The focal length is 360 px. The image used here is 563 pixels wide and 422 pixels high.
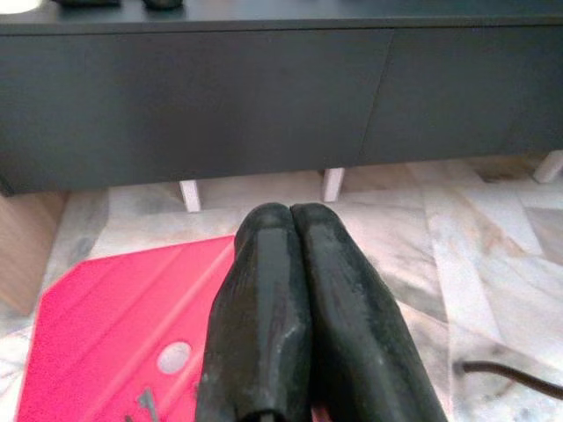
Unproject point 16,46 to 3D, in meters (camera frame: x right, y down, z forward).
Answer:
(-0.397, -0.242, 0.535)

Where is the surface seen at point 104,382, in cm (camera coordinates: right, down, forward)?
(-16.0, 15.9, 32.2)

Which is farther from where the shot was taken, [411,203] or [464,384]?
[411,203]

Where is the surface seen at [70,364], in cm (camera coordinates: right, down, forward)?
(-19.6, 14.6, 33.2)

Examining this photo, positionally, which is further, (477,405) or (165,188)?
(165,188)

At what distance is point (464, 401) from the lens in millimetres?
730

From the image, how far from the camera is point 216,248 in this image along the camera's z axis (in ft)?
1.373

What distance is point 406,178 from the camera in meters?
1.154

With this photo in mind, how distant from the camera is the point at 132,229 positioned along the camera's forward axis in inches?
38.12

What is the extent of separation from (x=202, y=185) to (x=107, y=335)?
30.24 inches

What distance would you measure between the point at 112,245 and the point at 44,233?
157 mm

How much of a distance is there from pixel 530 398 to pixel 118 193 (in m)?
1.134

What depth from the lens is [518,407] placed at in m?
0.728

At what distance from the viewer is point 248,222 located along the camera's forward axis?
0.267 feet

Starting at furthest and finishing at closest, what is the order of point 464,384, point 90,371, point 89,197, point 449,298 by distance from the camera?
point 89,197
point 449,298
point 464,384
point 90,371

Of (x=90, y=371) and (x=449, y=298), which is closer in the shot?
(x=90, y=371)

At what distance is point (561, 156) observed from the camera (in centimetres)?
110.1

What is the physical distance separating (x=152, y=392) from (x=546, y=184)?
133.1 cm

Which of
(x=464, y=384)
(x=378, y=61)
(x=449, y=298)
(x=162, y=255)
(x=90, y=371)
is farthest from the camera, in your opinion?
(x=449, y=298)

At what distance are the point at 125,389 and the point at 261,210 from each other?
0.316 meters

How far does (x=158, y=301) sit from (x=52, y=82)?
17.46 inches

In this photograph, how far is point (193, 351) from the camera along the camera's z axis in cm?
34.2

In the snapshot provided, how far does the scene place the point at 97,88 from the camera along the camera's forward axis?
23.76 inches
